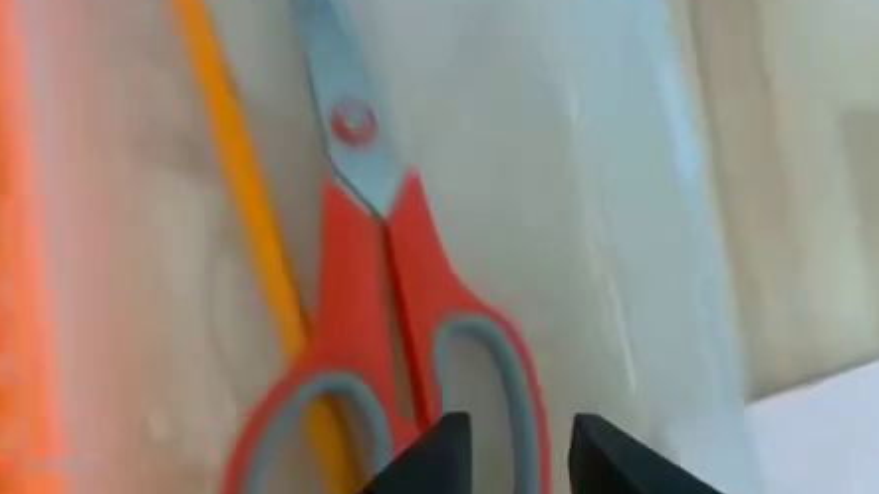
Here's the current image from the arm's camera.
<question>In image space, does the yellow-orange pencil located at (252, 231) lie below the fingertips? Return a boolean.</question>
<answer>False</answer>
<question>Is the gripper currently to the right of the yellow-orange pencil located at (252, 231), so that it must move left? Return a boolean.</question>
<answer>True</answer>
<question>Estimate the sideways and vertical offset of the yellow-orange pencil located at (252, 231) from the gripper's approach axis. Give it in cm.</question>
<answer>left: 6.2, up: 2.6</answer>
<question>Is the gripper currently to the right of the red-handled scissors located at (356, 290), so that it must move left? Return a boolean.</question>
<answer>True</answer>
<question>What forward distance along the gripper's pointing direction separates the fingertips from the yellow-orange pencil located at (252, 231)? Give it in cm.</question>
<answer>5.9</answer>
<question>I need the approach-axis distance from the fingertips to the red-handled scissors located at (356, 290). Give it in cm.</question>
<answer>4.5</answer>
